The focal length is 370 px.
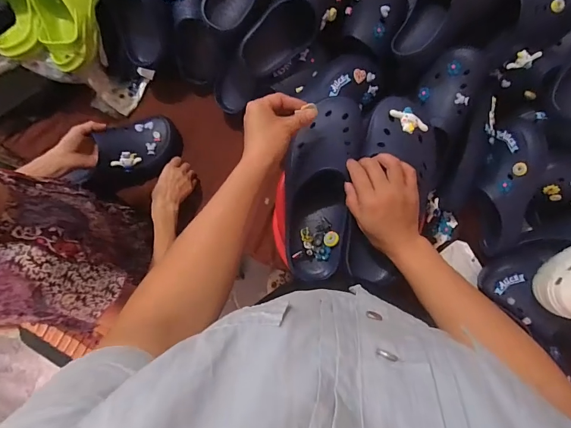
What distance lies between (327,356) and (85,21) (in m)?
0.817

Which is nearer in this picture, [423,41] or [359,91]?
[423,41]

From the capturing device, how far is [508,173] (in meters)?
0.685

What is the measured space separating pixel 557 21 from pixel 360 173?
58.6cm

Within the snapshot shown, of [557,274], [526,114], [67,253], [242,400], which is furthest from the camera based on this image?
[526,114]

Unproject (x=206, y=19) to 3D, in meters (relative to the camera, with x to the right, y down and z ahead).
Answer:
(-0.145, -0.361, 0.694)

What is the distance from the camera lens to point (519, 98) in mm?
740

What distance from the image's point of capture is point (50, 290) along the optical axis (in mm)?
485

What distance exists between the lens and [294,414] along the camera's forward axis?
0.633 feet

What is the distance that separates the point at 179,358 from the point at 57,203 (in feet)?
1.673

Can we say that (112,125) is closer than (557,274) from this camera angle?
No

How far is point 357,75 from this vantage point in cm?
73.7

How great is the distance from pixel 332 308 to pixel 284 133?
25.0 centimetres

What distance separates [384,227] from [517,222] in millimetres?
410

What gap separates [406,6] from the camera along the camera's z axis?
0.735 metres

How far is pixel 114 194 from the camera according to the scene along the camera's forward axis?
0.924 metres

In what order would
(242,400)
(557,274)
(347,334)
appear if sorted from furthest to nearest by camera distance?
(557,274)
(347,334)
(242,400)

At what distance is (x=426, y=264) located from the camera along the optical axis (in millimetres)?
463

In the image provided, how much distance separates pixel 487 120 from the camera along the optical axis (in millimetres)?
752

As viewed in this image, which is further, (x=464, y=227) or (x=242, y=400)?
(x=464, y=227)

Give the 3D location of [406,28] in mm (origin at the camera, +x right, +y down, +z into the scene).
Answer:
(240, -366, 704)

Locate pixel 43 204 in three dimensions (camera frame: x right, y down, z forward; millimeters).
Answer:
(-372, -15, 604)

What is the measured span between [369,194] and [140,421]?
0.372 meters
